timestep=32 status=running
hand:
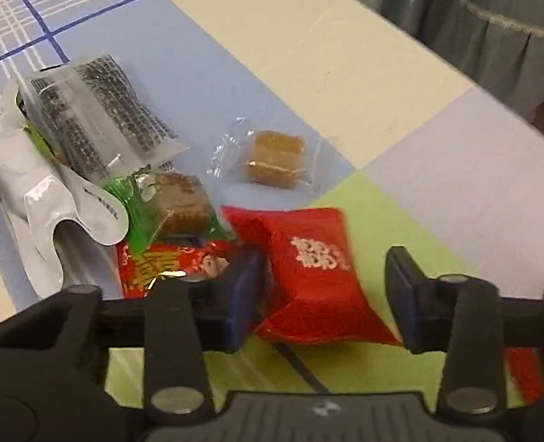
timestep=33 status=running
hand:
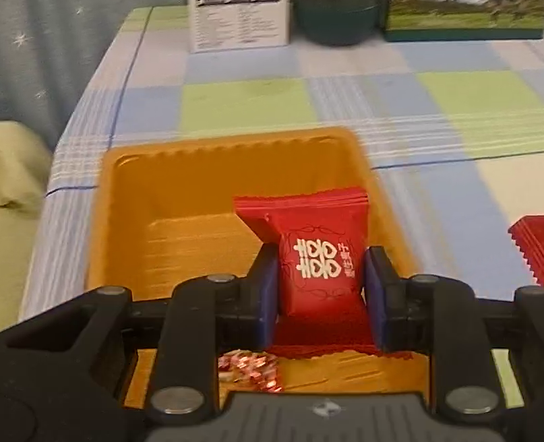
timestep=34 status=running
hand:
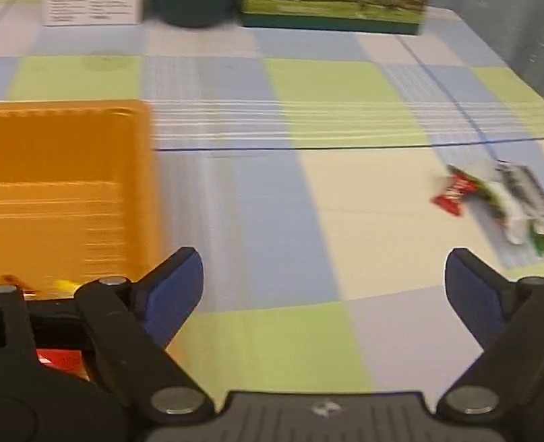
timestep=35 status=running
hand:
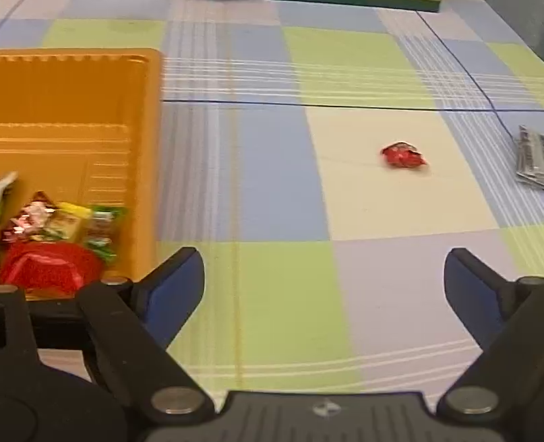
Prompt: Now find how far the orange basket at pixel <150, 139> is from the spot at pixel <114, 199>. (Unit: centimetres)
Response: 7.1

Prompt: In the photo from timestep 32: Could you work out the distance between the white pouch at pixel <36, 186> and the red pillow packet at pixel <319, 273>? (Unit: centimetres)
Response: 10.4

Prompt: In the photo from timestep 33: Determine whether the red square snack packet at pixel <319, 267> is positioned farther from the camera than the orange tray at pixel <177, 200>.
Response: no

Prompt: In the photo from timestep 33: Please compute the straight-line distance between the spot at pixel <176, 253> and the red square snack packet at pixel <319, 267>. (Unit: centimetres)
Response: 28.8

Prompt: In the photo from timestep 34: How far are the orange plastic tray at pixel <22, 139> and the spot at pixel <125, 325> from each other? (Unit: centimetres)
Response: 35.1

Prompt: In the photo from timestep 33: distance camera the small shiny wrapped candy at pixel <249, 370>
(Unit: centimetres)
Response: 33.4

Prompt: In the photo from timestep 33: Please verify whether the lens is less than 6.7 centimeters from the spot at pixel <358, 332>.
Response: no

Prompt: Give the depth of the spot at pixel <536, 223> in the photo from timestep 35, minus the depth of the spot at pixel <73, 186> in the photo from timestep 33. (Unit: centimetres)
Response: -7.1

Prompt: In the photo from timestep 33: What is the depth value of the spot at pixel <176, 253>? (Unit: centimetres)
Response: 41.9

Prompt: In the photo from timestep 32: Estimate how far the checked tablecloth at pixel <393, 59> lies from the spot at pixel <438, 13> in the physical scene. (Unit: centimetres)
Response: 115.5

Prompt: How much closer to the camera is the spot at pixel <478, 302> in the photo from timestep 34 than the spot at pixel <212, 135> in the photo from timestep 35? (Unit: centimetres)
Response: 33.8

